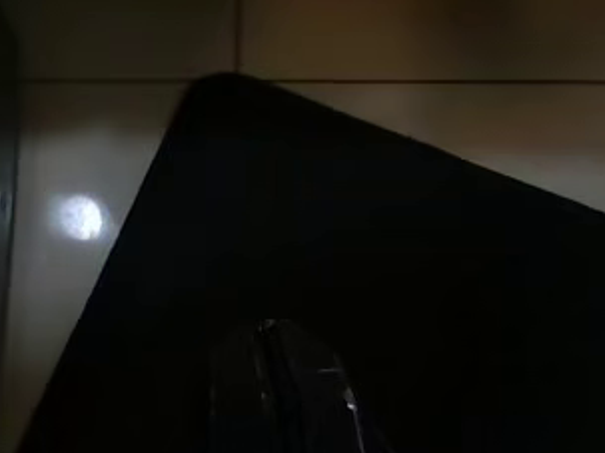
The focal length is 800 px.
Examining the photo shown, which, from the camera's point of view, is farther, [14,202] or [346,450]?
[14,202]

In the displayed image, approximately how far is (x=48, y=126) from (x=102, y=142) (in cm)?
5.0

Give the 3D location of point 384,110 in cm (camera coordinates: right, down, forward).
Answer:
(6.7, -9.6, 68.4)

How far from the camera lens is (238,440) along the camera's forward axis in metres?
0.08

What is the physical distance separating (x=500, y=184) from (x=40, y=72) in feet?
1.30

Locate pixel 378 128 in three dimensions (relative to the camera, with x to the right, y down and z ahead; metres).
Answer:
(0.062, -0.080, 0.673)

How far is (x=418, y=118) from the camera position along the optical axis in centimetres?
68.4

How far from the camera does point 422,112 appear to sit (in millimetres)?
686

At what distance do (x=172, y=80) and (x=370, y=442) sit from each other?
0.63 m

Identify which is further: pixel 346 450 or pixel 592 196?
pixel 592 196

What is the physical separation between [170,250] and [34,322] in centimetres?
12.0

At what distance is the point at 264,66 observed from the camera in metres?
0.69

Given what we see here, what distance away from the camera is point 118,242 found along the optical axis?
623mm

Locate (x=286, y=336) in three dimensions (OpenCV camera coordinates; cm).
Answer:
(-0.2, 1.2, 9.0)

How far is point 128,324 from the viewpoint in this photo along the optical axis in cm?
60.3

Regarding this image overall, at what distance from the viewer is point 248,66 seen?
0.69 m

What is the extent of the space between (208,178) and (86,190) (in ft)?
0.33

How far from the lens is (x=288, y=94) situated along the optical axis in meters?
0.68

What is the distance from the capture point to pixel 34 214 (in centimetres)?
62.9
